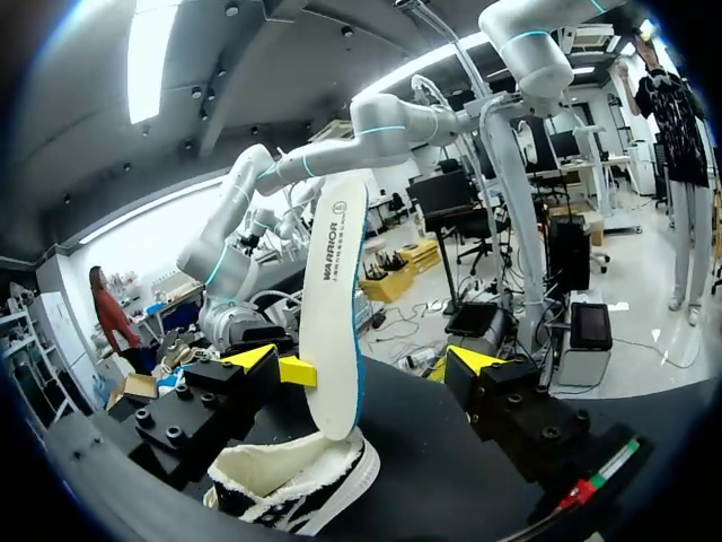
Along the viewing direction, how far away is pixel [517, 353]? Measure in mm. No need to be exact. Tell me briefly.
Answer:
Close to 912 millimeters.
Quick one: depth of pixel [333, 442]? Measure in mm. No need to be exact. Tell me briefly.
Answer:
217 millimeters, roughly.
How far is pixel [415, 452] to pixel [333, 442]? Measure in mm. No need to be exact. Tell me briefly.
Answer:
Somewhere around 94 millimeters.
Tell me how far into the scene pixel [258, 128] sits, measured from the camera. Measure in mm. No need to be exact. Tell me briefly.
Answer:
Close to 4068 millimeters.
